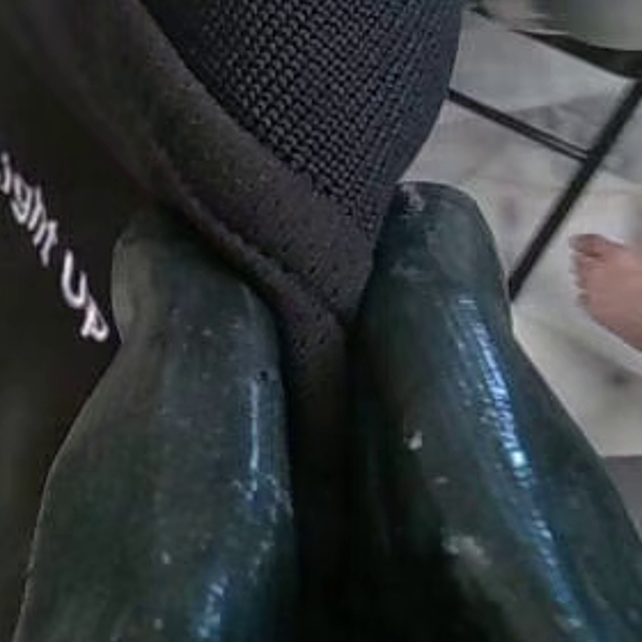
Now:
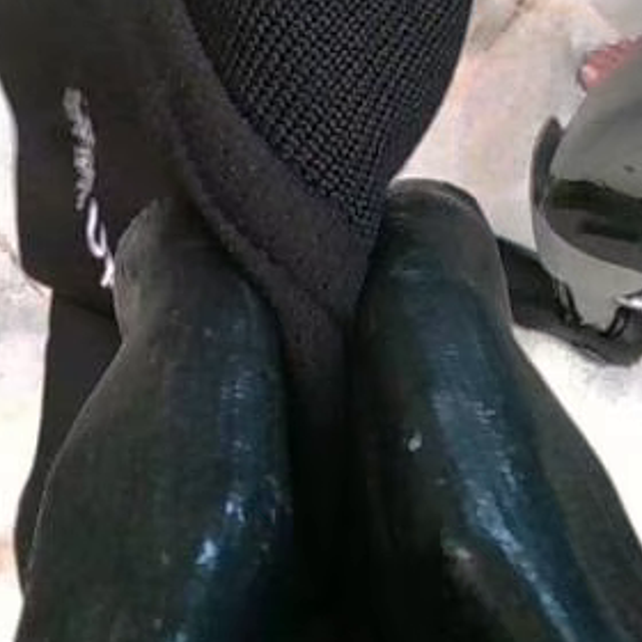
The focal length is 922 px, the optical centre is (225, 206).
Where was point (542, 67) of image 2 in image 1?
hidden
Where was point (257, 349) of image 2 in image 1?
on the gripper
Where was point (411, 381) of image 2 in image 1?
on the gripper
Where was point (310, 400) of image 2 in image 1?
on the gripper
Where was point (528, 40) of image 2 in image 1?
hidden
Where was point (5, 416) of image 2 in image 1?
out of view
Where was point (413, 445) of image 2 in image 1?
on the gripper
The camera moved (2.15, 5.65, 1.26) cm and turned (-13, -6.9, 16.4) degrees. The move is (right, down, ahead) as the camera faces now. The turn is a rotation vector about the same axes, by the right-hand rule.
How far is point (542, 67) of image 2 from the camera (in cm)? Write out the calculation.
In image 1: hidden, so can't triangulate
Estimated depth: about 92.7 cm
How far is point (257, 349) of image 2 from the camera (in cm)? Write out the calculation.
In image 1: it moves with the camera, so can't triangulate
Estimated depth: about 6.6 cm
